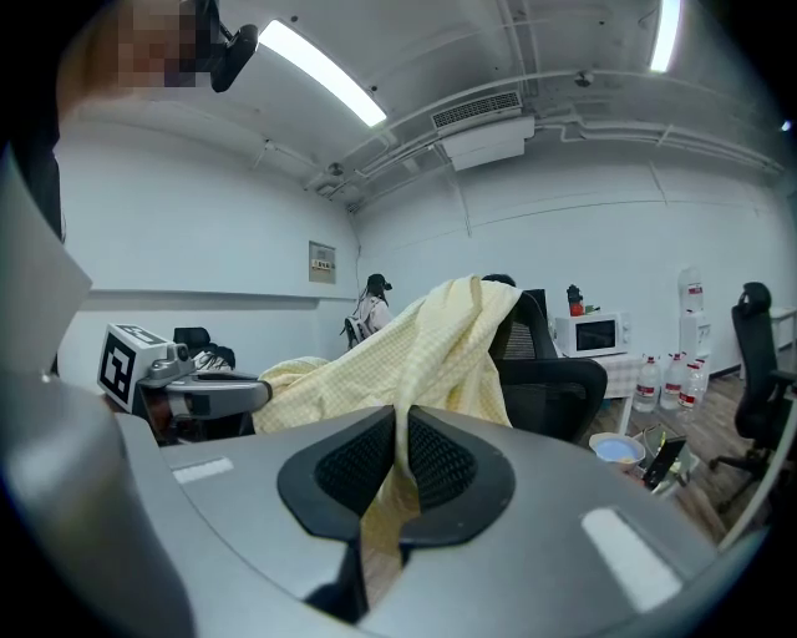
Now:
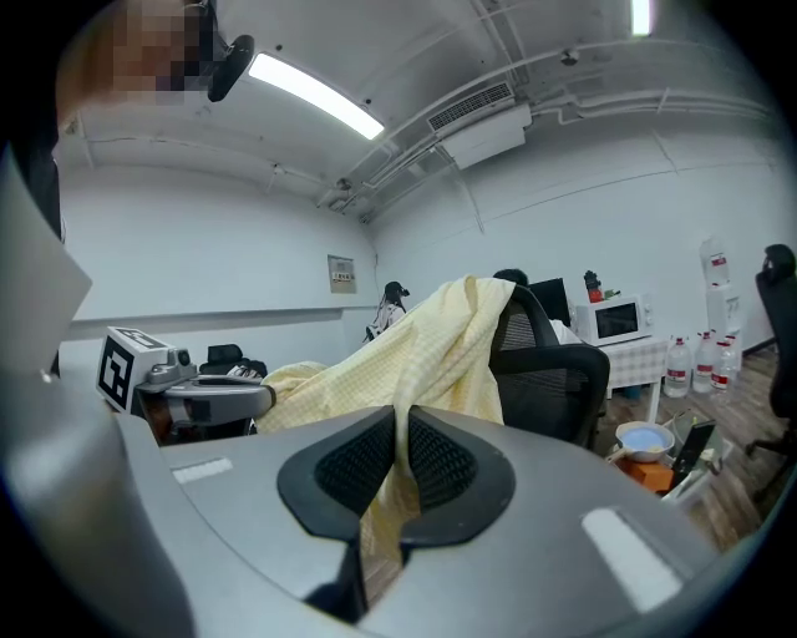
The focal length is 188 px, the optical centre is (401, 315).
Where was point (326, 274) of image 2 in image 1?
[306, 261]
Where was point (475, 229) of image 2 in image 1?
[462, 232]
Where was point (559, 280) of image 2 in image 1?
[541, 291]
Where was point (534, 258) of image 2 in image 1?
[521, 266]
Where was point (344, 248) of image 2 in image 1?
[327, 236]
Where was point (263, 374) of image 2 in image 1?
[231, 362]
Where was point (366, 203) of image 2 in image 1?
[355, 192]
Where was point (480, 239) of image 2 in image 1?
[466, 243]
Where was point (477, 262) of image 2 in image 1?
[463, 264]
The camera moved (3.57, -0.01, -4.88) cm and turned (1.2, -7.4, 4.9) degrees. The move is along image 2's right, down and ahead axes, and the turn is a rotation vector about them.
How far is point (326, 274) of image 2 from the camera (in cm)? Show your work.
In image 1: (306, 261)
Lens distortion: small
With the camera's turn undone = (306, 261) rotated by (-1.2, 7.4, -4.9) degrees = (331, 275)
Shift in x = 331 - 326 = 5 px, too small to triangulate
Depth ≈ 247.0 cm
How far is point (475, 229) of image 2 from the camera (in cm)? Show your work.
In image 1: (462, 232)
Lens distortion: small
With the camera's turn undone = (462, 232) rotated by (-1.2, 7.4, -4.9) degrees = (482, 227)
Shift in x = 482 - 475 = 7 px, too small to triangulate
Depth ≈ 212.3 cm
